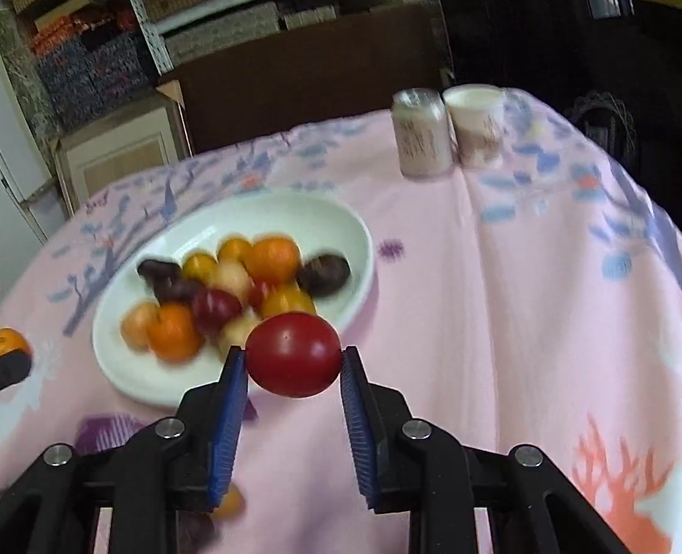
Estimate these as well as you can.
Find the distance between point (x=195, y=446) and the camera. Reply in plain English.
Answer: Somewhere near 7.0 centimetres.
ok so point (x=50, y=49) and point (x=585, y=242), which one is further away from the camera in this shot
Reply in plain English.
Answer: Farther: point (x=50, y=49)
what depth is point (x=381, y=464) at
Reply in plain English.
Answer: That's 7.1 centimetres.
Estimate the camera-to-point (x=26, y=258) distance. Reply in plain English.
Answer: 109.0 centimetres from the camera.
